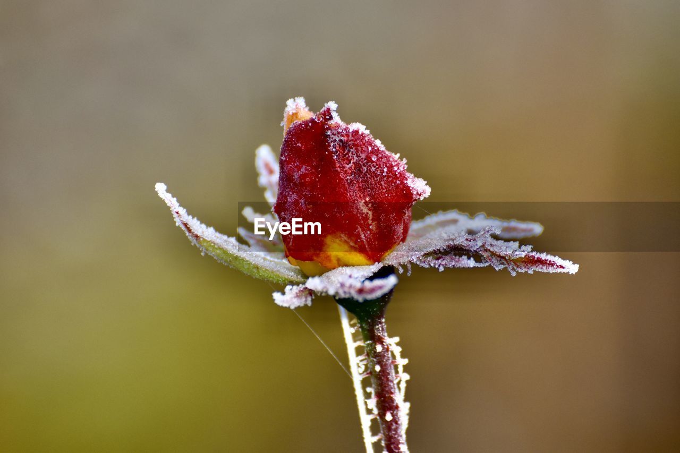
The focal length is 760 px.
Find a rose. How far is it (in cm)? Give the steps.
Position in the image: (340, 190)
Edges: (300, 98), (373, 263)
Size in the image = sqrt((373 - 300)^2 + (263 - 98)^2) = 180 px
True size: about 2.4 cm
Depth = focal length * true size / size in the image = 760 * 2.4 / 180 = 10.1 cm
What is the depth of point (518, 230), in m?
0.11
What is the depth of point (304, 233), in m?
0.10
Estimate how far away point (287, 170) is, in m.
0.10
